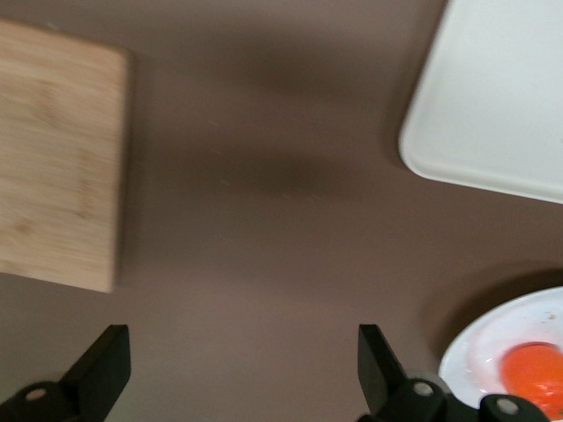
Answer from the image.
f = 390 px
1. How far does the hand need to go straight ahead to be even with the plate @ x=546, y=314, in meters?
0.223 meters.
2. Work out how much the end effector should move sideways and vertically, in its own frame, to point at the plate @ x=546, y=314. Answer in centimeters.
29.4 centimeters right; 8.9 centimeters down.
